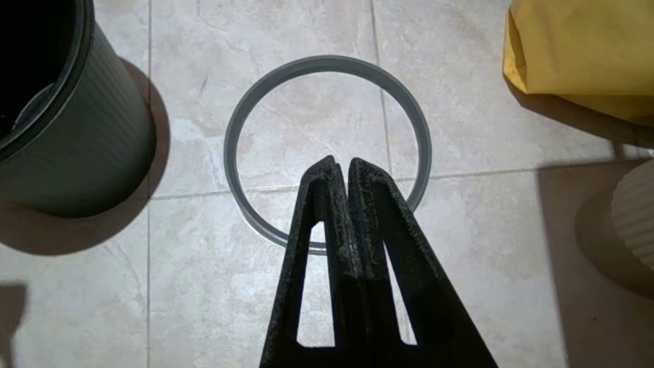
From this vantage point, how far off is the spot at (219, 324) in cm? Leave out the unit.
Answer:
63.7
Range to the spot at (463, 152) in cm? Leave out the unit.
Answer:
68.8
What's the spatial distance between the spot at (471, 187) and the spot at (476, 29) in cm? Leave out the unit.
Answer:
21.5
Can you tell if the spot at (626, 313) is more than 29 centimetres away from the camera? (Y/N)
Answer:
Y
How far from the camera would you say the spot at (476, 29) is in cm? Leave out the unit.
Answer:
72.9
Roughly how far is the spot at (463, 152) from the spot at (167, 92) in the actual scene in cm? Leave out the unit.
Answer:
38.7
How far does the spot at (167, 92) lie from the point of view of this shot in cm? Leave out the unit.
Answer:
71.0
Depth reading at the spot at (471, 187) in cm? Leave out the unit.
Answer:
67.6
